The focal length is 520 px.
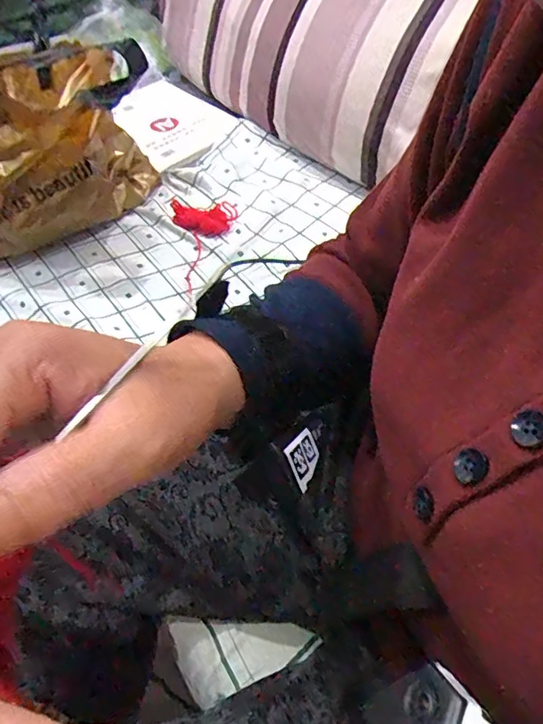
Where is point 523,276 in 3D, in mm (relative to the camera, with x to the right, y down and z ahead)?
(90, -31, 188)

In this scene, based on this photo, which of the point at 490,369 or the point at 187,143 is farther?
the point at 187,143

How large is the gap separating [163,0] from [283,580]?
0.984 metres

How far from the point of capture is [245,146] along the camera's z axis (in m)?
0.772

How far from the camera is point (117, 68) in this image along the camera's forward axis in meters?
0.626

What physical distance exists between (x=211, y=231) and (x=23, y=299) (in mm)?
233

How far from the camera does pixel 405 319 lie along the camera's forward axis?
23.5 centimetres

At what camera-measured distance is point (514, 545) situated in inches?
6.39

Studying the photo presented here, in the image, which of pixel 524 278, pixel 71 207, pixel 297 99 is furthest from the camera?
pixel 297 99

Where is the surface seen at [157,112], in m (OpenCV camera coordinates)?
(-0.176, -0.385, 0.807)

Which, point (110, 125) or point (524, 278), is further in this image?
point (110, 125)

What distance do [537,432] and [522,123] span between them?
0.363 ft

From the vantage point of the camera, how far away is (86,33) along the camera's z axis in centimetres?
81.5

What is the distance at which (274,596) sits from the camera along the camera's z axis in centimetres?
40.8

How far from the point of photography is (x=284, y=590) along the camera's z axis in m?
0.404

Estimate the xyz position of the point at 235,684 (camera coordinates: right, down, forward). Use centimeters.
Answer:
(-2.8, 25.3, 41.4)

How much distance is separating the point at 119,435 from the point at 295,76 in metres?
0.665

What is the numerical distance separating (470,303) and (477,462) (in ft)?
0.203

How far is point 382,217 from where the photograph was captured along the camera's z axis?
34.2 cm

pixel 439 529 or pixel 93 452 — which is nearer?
pixel 93 452

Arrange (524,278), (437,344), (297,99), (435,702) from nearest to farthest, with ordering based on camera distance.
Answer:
1. (435,702)
2. (524,278)
3. (437,344)
4. (297,99)

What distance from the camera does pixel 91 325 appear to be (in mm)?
569

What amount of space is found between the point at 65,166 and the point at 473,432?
1.819 ft
